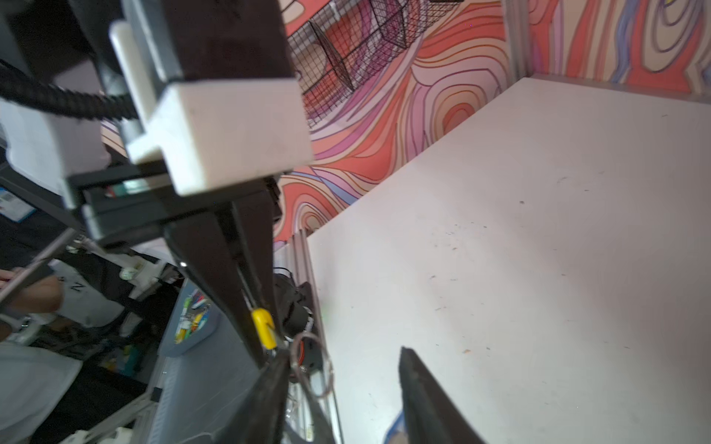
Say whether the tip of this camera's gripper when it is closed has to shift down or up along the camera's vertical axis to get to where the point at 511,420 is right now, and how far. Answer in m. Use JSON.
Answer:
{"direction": "down", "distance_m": 0.163}

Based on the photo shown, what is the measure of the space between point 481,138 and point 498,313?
1.327 feet

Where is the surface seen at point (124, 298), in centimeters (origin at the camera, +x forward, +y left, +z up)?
(116.9, 101.8, -33.9)

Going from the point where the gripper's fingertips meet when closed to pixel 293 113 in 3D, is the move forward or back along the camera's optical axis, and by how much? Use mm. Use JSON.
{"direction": "back", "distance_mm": 32}

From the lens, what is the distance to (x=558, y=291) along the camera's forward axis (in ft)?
1.092

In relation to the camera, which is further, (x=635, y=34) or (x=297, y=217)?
(x=297, y=217)

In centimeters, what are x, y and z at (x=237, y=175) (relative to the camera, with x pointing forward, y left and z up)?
(5.6, 2.3, 1.0)

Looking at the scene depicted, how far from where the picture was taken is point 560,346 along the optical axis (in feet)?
0.979

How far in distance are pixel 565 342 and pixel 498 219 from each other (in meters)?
0.200

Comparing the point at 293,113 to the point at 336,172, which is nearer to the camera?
the point at 293,113

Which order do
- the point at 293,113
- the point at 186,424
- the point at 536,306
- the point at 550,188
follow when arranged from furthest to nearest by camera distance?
the point at 186,424, the point at 550,188, the point at 536,306, the point at 293,113

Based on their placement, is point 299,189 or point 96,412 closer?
point 299,189

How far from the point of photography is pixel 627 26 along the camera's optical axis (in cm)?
44.4

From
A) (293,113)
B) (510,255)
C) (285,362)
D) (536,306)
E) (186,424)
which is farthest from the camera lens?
(186,424)

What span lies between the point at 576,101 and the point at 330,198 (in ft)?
1.946

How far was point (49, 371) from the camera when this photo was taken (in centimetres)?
75.6

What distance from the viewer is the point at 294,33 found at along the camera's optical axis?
0.502 m

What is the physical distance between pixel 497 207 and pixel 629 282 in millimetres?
193

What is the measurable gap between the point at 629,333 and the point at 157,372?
39.86 inches

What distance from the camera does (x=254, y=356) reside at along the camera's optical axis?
4.81 inches

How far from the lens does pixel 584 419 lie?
0.257 m

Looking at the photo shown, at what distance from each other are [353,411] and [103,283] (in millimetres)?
1349

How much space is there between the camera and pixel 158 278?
1.165 m

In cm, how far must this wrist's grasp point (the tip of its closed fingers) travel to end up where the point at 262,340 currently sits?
4.4

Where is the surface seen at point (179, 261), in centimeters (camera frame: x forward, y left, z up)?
(11.4, 7.4, -1.7)

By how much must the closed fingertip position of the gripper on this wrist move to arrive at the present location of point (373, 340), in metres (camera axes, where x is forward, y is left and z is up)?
(0.338, -0.058, -0.145)

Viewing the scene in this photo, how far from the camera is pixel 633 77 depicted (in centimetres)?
47.4
